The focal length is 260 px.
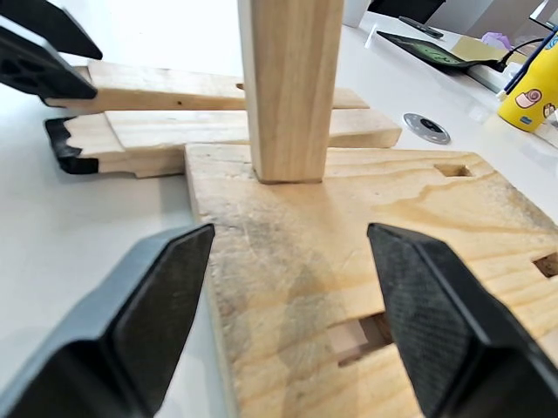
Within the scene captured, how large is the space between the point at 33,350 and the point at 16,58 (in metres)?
0.134

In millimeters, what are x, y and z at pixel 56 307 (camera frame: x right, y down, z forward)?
(-81, 31, 94)

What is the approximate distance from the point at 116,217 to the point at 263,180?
0.071m

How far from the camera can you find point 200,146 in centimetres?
13.8

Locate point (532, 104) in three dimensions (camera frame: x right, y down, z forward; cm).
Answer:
(39.3, -18.6, 41.3)

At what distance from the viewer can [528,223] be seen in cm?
17.5

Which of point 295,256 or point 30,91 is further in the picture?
point 30,91

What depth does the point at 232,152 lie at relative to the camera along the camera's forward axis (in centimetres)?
14.1

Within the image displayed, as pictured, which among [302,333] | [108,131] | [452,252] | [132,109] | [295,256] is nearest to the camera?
[452,252]

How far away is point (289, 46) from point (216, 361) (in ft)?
0.400

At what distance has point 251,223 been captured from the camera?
0.372ft

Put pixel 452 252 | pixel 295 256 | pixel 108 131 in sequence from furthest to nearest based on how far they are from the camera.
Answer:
1. pixel 108 131
2. pixel 295 256
3. pixel 452 252

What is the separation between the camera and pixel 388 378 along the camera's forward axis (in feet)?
0.277

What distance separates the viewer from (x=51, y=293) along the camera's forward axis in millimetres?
97

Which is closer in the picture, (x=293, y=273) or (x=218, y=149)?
(x=293, y=273)

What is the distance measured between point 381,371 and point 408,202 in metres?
0.099

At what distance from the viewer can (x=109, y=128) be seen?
0.442ft

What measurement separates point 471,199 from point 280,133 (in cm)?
13.9

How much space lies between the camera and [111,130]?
134 mm

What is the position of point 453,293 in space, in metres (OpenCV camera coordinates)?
(0.036, 0.015, 0.056)

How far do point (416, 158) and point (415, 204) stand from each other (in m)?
0.053

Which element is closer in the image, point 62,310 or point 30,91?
point 62,310

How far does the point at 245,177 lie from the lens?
0.131m
